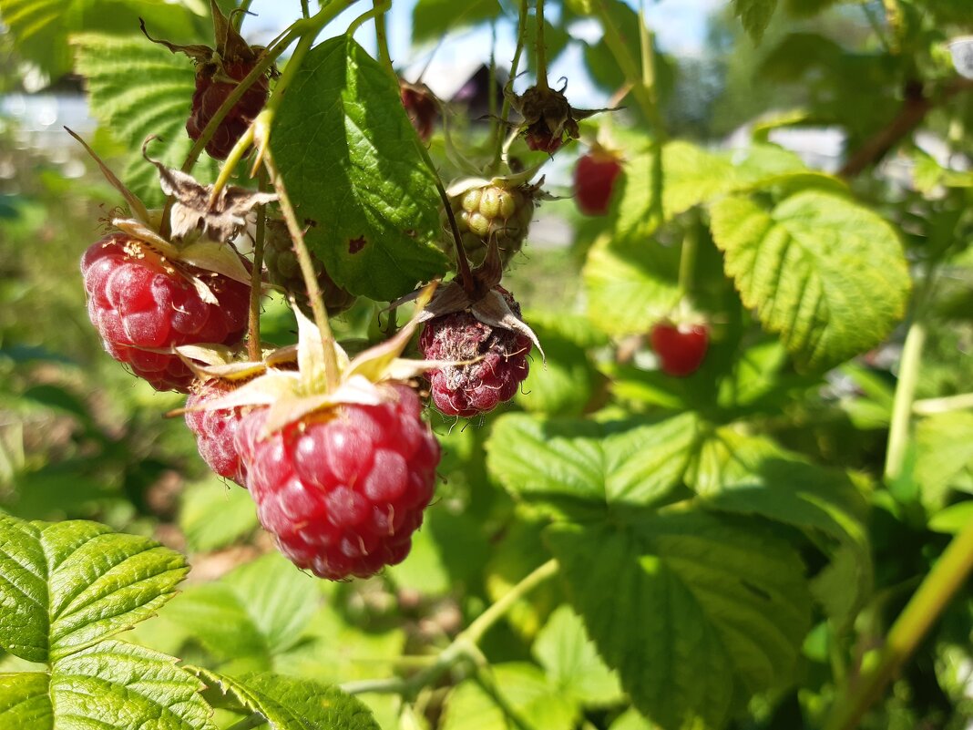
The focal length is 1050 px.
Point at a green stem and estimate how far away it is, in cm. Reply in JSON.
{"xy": [304, 270], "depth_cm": 10.5}
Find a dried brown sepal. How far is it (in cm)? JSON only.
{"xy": [481, 300], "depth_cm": 12.5}
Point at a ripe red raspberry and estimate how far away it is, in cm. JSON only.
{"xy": [343, 484], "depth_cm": 10.6}
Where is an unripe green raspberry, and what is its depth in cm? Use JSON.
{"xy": [291, 272], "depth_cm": 12.7}
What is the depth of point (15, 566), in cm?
12.6
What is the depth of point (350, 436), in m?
0.11
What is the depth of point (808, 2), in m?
0.23
